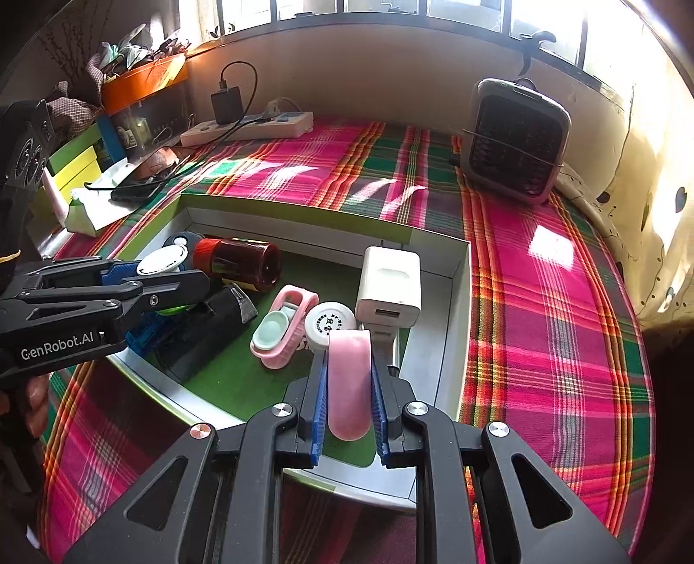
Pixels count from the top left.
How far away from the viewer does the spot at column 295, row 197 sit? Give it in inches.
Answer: 9.7 inches.
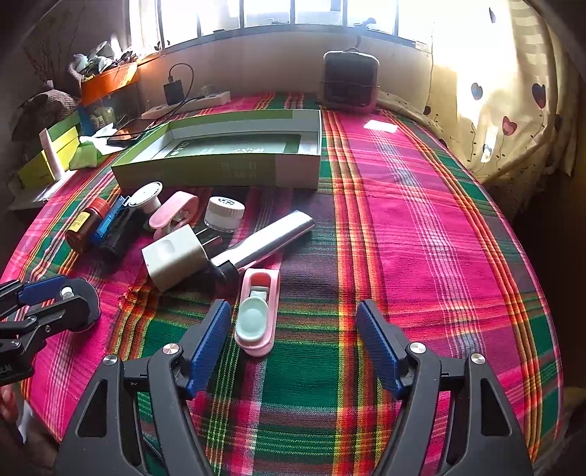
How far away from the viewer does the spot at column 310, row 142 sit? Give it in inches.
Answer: 10.6 inches.
